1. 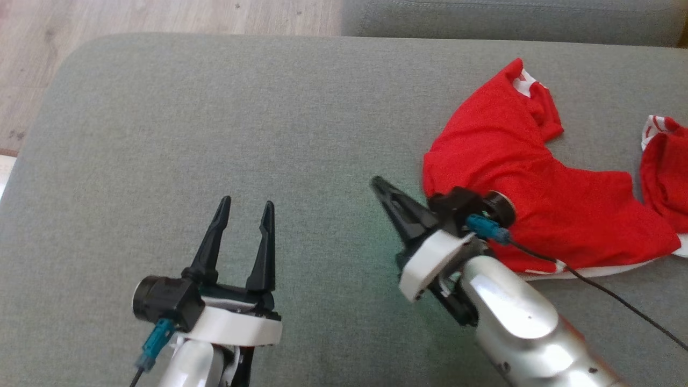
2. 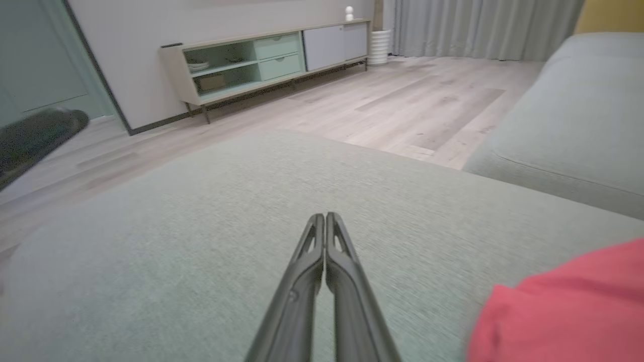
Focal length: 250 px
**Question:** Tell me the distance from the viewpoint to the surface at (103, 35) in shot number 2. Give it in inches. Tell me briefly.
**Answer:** Approximately 55.7 inches.

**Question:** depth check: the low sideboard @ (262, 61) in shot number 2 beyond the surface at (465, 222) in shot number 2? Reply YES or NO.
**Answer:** YES

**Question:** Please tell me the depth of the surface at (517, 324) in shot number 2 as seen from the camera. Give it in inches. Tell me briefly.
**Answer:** Maybe 4.9 inches.

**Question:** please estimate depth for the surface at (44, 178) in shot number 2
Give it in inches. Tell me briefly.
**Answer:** About 54.3 inches from the camera.

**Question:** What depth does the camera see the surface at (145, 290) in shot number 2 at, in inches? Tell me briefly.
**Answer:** It's roughly 8.4 inches from the lens.

